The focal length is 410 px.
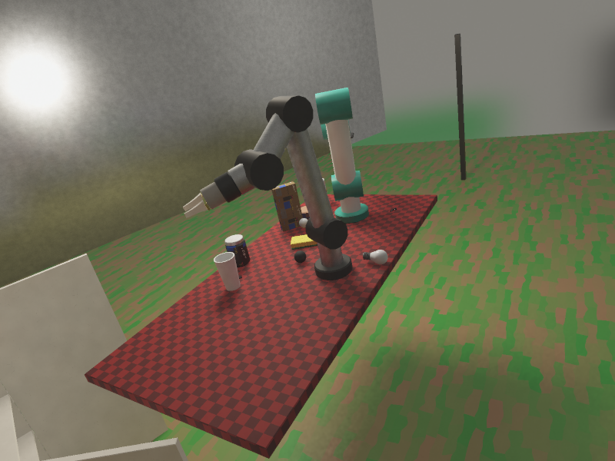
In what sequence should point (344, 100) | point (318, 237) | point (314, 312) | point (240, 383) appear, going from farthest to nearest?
point (344, 100), point (318, 237), point (314, 312), point (240, 383)

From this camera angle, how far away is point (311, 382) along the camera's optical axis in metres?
0.927

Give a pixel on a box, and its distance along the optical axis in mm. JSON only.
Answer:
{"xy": [287, 206], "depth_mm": 1694}

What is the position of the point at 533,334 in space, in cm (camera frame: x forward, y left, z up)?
(211.8, -116.5, -53.6)

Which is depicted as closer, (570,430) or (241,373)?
(241,373)

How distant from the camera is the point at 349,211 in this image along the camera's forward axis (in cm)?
167.9

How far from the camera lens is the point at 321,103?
140.9 centimetres

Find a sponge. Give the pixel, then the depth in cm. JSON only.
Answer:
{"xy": [302, 242], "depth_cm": 154.0}

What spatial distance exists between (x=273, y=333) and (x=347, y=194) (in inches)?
28.44

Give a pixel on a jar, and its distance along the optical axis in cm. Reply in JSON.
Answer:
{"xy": [237, 249], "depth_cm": 147.5}

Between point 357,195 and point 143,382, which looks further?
point 357,195

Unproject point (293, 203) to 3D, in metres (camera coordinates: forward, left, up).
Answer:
(1.699, 0.059, 0.109)

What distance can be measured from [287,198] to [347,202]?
0.813 ft

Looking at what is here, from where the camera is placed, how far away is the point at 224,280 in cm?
134.6

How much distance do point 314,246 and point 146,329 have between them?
2.099 feet

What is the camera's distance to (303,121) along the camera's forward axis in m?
1.095

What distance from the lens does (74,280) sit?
5.295 feet

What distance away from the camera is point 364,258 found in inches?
52.84

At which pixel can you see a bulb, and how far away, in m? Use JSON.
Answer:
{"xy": [376, 257], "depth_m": 1.308}

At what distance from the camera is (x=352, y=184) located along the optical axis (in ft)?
5.315

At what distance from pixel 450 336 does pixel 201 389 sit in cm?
163.2
